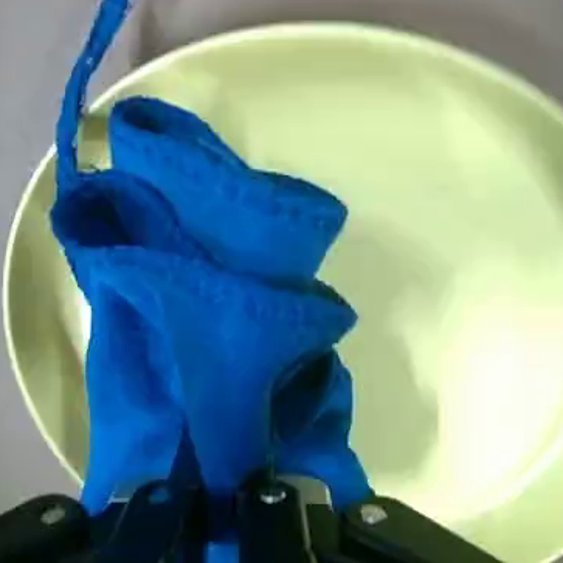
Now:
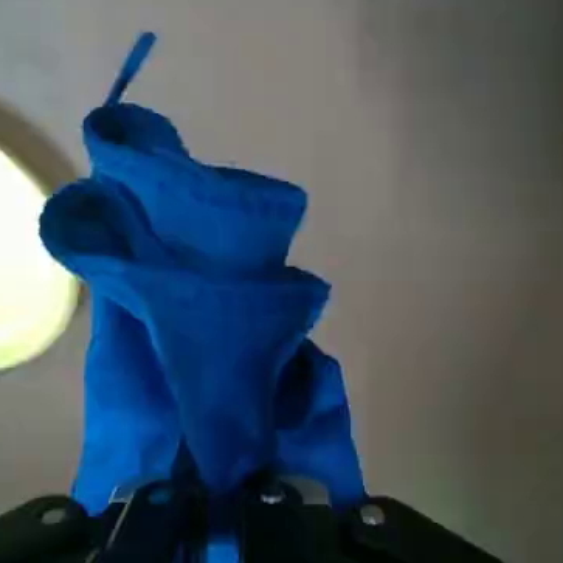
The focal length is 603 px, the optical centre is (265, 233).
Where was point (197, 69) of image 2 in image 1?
out of view
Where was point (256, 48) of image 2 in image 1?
out of view
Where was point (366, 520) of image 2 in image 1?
on the gripper
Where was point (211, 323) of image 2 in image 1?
moved
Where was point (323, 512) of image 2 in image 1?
on the gripper
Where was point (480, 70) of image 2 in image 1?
out of view
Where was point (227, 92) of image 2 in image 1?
out of view
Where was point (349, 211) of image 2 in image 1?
out of view
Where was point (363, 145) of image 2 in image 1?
out of view
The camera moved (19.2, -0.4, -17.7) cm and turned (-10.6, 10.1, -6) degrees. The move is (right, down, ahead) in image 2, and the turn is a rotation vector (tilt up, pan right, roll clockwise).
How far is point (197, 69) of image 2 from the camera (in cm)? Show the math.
Same point in image 1: out of view, so can't triangulate
Depth ≈ 30.4 cm
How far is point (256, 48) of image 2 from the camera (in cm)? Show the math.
Same point in image 1: out of view, so can't triangulate
Depth ≈ 29.7 cm
